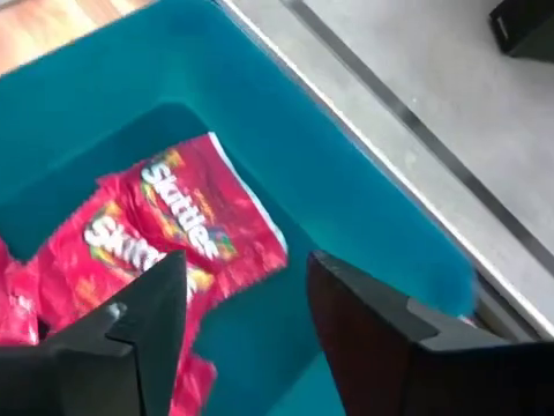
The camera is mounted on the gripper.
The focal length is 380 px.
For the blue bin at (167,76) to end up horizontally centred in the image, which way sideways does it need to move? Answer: Right
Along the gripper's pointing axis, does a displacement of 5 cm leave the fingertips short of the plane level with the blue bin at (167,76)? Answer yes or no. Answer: Yes
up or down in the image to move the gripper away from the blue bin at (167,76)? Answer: Down
